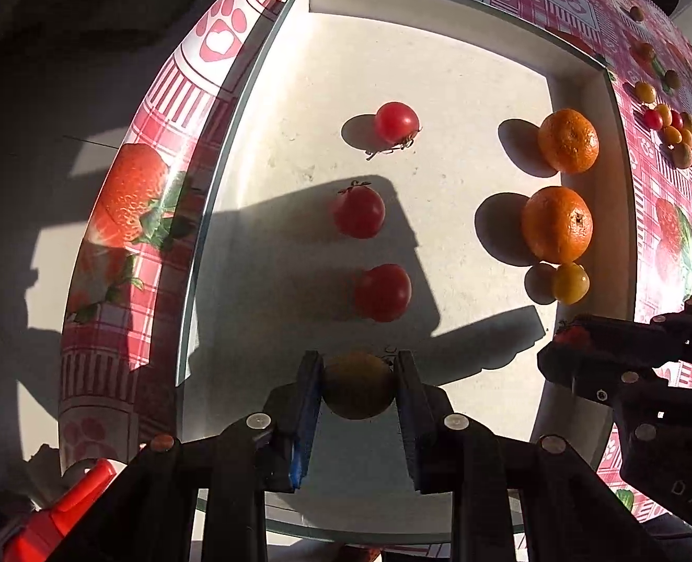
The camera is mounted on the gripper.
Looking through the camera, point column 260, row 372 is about 5.7 inches away.
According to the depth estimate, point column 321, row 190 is 5.9 inches from the camera.
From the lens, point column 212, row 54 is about 5.3 inches away.
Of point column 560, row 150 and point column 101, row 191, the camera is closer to point column 101, row 191.
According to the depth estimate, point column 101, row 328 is 4.9 inches from the camera.
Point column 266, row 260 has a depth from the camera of 5.8 inches.
